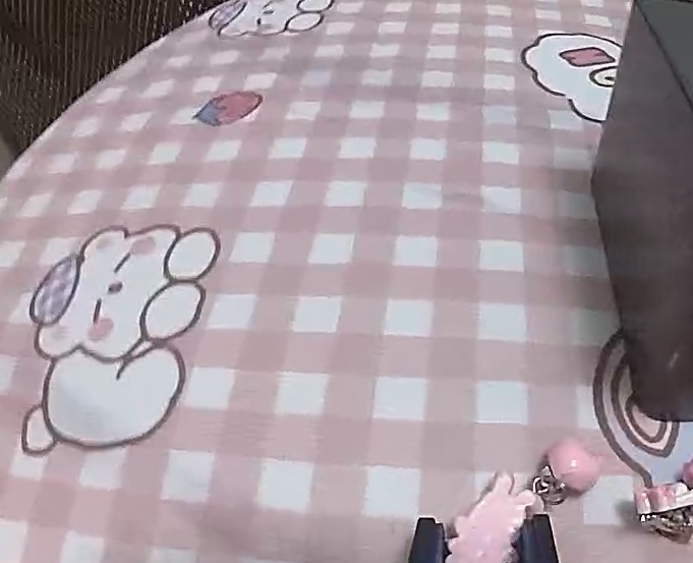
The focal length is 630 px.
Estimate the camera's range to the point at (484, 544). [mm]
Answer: 122 millimeters
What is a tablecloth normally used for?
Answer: Covering and protecting a table
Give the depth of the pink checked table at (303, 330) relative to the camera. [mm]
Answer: 168 millimeters
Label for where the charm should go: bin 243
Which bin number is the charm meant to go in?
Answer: 243
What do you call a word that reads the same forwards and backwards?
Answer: It is called a palindrome.
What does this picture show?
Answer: A gripper holds a small pink object over a table with a pink and white checked, cartoon-printed cover, next to a dark box-like object and other small pink trinkets.
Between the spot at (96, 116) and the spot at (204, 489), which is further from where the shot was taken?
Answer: The spot at (96, 116)
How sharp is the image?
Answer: Slightly soft and grainy
